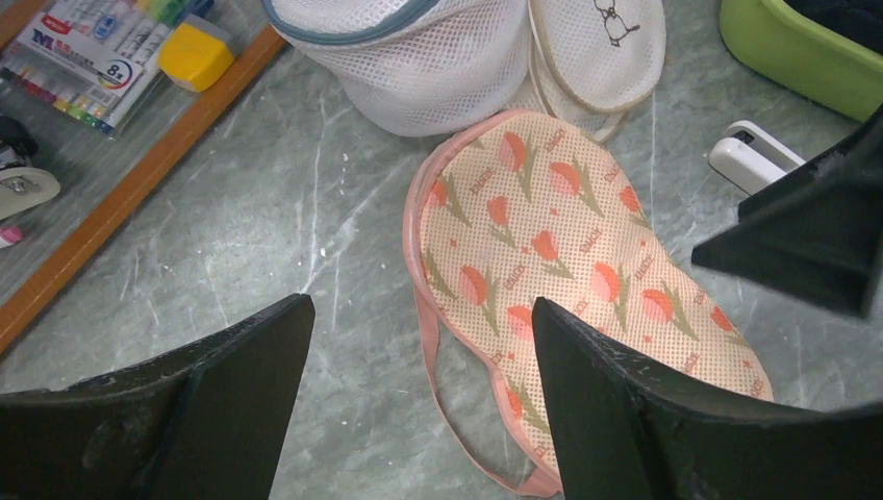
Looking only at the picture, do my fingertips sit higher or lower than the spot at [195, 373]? The fingertips are higher in the picture.
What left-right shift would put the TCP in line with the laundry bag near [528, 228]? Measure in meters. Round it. Just about 0.07 meters right.
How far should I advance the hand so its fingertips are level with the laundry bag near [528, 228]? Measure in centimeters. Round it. The laundry bag near [528, 228]: 15 centimeters.
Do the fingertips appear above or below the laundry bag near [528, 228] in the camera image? The fingertips appear below the laundry bag near [528, 228] in the camera image.
